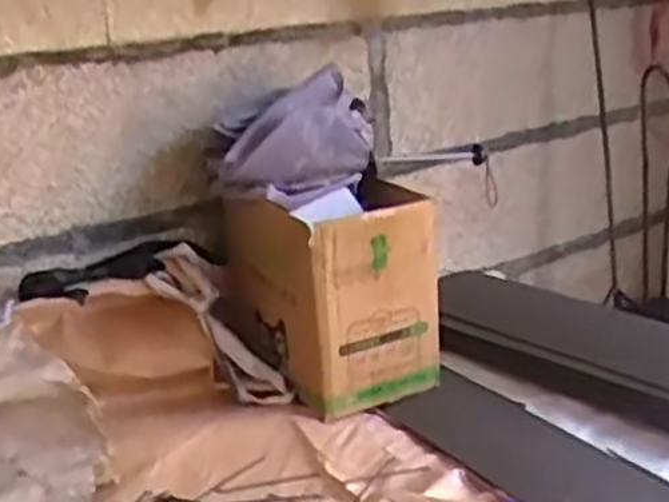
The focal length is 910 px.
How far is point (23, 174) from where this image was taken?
1099 millimetres

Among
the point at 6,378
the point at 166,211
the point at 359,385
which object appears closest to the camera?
the point at 6,378

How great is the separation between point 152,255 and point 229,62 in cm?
29.4

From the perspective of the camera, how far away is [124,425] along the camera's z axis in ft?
3.351

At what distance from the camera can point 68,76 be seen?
1100mm

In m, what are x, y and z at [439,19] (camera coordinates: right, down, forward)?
(0.168, -0.369, 1.443)

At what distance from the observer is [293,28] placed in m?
1.306

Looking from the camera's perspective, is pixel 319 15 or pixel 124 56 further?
pixel 319 15

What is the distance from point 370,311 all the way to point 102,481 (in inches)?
13.81

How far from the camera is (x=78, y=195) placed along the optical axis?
1.146 m

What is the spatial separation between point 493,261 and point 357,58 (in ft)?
1.743

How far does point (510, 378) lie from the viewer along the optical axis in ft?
3.940

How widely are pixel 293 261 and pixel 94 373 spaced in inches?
11.86

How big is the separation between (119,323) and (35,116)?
271 millimetres

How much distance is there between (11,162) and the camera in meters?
1.084

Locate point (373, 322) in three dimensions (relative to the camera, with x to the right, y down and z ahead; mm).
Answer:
(46, 85, 1075)

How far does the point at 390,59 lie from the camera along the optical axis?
146.0 centimetres

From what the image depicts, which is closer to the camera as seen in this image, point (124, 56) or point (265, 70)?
point (124, 56)

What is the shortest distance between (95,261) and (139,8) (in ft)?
1.060

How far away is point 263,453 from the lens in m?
1.019

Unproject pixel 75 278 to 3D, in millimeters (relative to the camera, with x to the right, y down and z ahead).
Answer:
(-319, 34, 1128)

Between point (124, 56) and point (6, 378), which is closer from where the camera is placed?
point (6, 378)

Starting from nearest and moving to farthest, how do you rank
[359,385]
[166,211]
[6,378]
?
[6,378] < [359,385] < [166,211]
